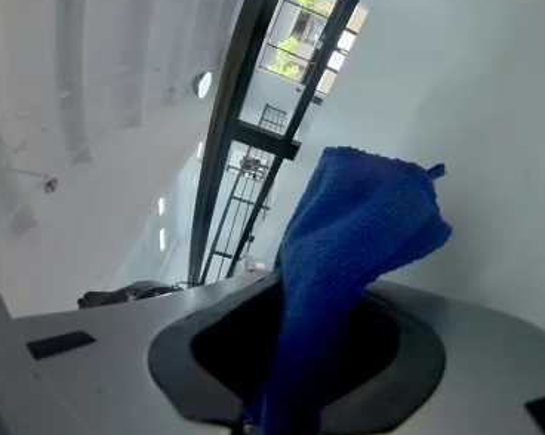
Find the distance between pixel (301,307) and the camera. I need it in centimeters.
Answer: 8.2 cm
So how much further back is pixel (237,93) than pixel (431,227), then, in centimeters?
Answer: 51.0 cm
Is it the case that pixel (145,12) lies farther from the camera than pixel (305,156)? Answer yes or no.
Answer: yes
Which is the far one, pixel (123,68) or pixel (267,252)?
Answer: pixel (123,68)
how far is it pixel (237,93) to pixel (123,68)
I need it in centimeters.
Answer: 441.2 cm
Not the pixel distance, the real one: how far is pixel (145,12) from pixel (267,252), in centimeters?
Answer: 499.2 cm
